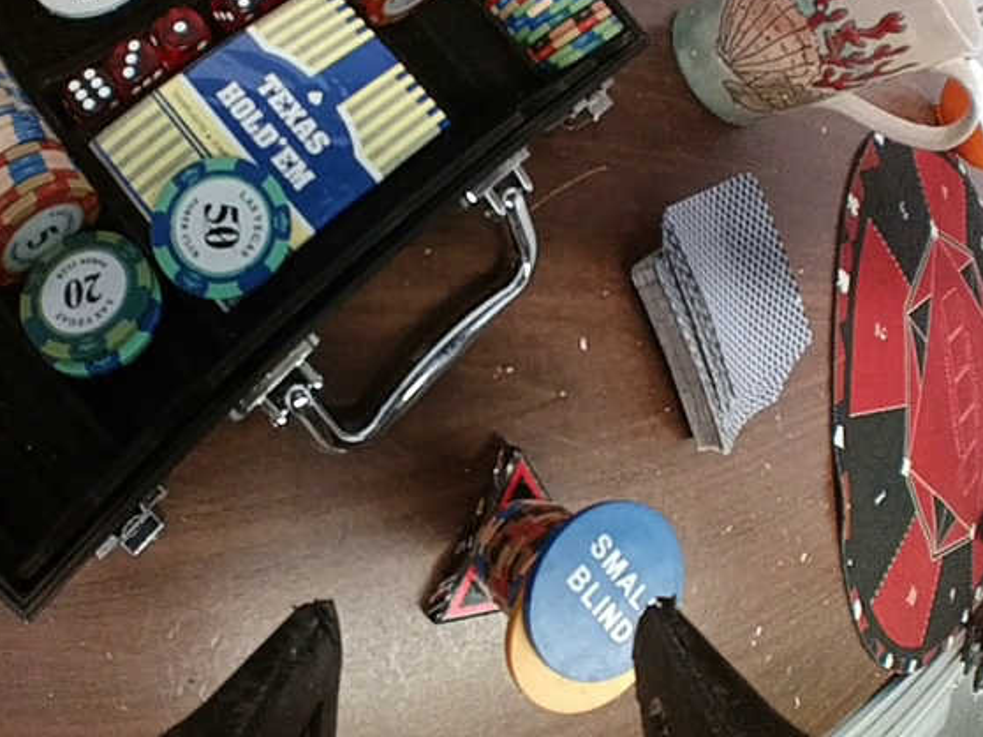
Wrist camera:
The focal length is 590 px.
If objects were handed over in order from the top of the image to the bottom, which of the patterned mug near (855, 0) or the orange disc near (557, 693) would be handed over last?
the orange disc
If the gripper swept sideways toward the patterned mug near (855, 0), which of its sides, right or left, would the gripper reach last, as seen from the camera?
right
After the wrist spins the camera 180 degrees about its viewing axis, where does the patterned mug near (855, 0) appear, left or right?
left
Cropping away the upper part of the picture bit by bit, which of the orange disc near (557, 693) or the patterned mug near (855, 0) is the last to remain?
the orange disc
